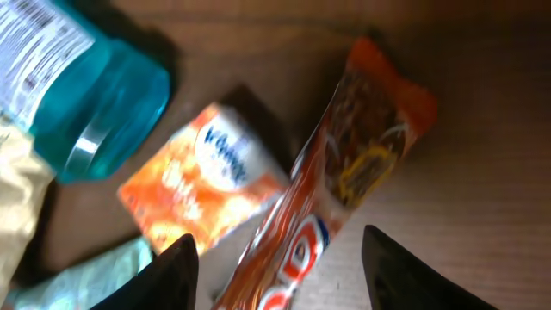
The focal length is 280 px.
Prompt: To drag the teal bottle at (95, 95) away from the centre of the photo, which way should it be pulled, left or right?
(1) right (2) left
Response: 2

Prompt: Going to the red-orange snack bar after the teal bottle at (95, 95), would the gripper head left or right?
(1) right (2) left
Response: 1

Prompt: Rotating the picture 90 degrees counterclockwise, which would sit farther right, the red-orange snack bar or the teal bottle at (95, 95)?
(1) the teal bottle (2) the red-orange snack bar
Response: 2

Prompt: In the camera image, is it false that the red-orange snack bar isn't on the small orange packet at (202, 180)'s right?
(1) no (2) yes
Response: 2

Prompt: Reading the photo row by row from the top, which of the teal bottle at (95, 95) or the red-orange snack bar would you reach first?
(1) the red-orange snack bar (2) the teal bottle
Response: 2

